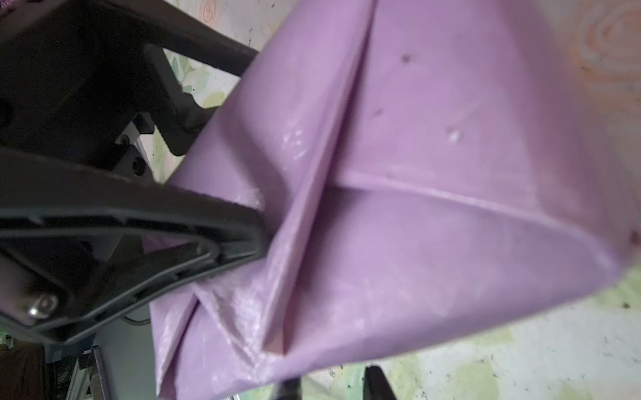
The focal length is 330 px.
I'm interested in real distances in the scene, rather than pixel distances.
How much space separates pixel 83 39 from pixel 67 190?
73 mm

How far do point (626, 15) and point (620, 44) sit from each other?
1.1cm

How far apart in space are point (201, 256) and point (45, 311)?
4.8 centimetres

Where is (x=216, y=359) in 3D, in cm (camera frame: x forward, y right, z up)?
(9.6, -3.0, -4.3)

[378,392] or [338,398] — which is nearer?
[378,392]

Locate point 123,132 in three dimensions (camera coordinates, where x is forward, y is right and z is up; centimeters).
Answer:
(14.4, -8.5, 2.7)

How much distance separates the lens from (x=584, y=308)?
0.456ft

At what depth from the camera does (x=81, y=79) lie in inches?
4.54

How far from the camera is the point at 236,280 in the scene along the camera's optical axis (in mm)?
93

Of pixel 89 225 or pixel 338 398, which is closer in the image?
pixel 89 225

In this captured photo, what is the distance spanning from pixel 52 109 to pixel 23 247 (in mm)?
45

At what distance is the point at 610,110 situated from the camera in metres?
0.134

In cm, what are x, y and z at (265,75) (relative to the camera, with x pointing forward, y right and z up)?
(8.3, -1.4, 2.9)

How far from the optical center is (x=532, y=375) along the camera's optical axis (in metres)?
0.153

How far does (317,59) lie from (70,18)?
96 mm

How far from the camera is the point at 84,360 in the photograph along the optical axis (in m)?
0.725

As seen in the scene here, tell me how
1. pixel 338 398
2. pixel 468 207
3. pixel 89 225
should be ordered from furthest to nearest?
pixel 338 398 → pixel 89 225 → pixel 468 207

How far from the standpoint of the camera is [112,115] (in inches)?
5.32

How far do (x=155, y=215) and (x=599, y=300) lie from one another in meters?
0.173

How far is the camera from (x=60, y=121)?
0.378ft

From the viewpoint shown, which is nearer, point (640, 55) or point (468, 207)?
point (468, 207)

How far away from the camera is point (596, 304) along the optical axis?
0.448ft

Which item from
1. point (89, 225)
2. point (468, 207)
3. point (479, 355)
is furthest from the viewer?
point (479, 355)
